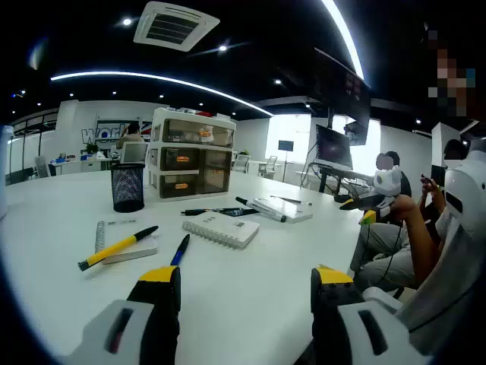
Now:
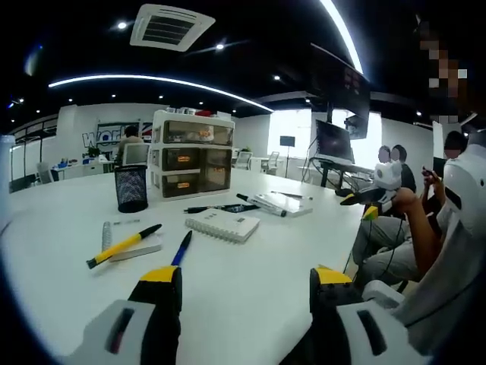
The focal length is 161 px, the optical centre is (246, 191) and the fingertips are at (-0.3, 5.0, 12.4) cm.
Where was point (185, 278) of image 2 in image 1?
[183, 280]
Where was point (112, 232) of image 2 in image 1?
[106, 232]
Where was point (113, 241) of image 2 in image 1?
[106, 242]
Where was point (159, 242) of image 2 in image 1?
[155, 246]
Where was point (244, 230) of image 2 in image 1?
[243, 235]
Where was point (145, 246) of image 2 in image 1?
[140, 249]
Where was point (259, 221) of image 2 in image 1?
[259, 226]
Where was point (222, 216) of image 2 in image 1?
[220, 219]
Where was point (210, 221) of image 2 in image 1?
[209, 225]
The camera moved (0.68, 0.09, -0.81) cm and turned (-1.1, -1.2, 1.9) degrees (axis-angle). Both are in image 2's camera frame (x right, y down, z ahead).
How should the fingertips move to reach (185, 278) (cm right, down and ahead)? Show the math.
Same point in image 1: (183, 280)
Lens distortion: too large to triangulate
Depth by eye: about 14.8 cm
Right of the camera: about -6.6 cm
Down from the camera: about 9.5 cm
From the fingertips = (right, down, depth) - fingertips = (-6.6, 9.5, 14.8) - (-0.3, 5.0, 12.4) = (-6.3, 4.5, 2.4) cm
Would the fingertips close on that exact spot? no
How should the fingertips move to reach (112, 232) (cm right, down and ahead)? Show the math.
Same point in image 1: (106, 232)
Lens distortion: too large to triangulate
Depth by eye: about 18.2 cm
Right of the camera: about -21.2 cm
Down from the camera: about 6.5 cm
From the fingertips = (right, down, depth) - fingertips = (-21.2, 6.5, 18.2) - (-0.3, 5.0, 12.4) = (-20.9, 1.5, 5.8) cm
Would the fingertips close on that exact spot? no
